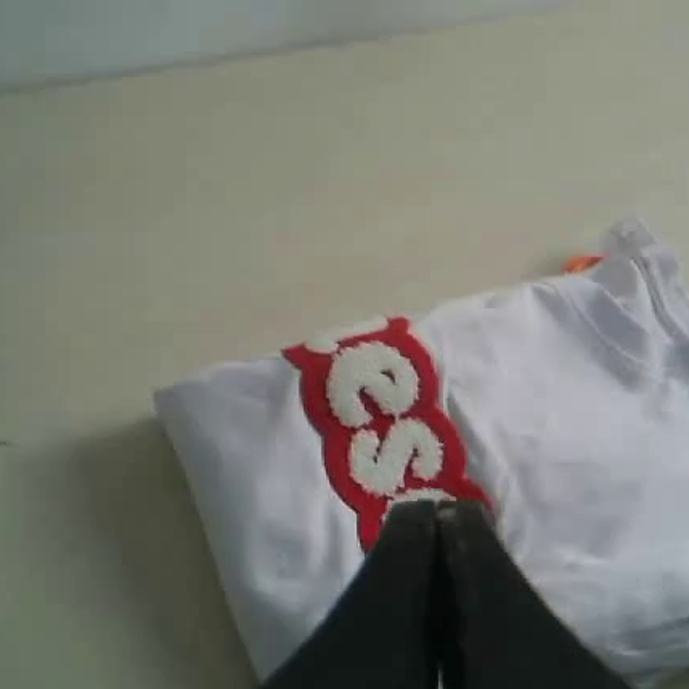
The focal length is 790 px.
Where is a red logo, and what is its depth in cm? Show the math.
Location: (384, 426)
Endpoints: (324, 450), (442, 405)
Apparent size = √((442 − 324)² + (450 − 405)²) = 126 px
Actual size ≈ 6.3 cm
Distance = focal length × actual size / apparent size = 790 × 6.3 / 126 = 39.5 cm
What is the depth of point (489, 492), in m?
0.38
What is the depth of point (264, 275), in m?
0.46
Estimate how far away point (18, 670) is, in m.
0.32
